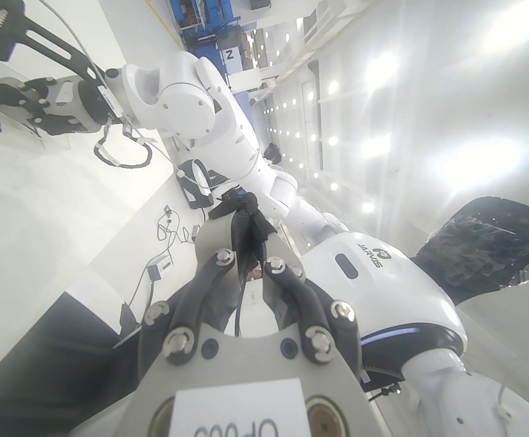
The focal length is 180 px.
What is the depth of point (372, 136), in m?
3.97
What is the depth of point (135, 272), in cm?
137.6
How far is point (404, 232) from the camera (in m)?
3.66
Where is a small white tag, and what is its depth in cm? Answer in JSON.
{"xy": [270, 409], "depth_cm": 4.8}
